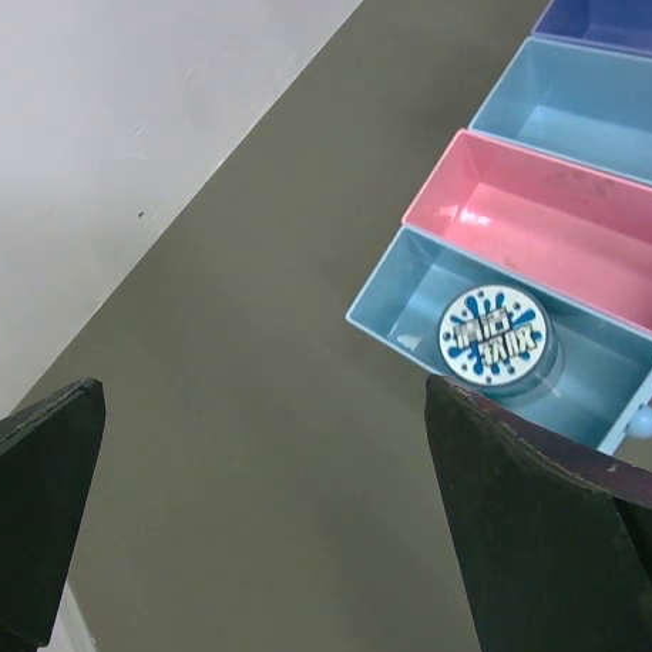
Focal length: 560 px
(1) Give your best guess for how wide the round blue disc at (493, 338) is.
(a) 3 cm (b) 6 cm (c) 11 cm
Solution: b
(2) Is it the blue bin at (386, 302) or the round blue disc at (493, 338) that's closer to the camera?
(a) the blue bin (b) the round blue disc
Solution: b
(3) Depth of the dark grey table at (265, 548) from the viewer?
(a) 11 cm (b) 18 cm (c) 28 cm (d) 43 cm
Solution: d
